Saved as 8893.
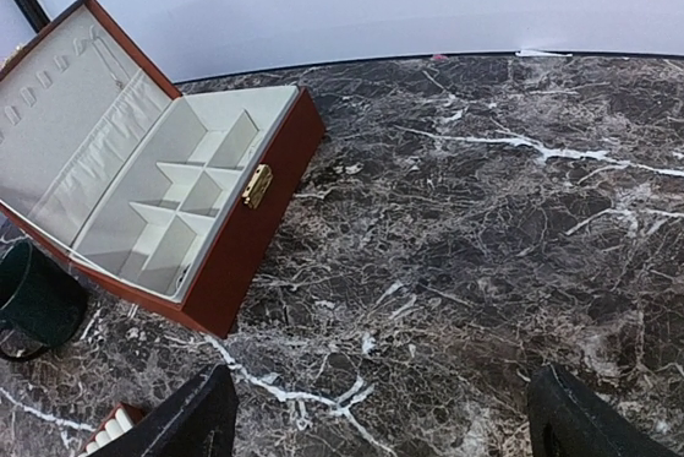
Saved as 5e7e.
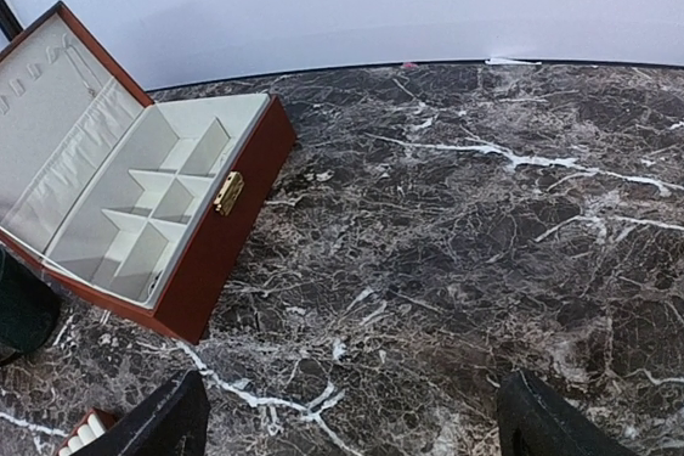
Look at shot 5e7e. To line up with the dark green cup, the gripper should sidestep left.
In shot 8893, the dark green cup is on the left.
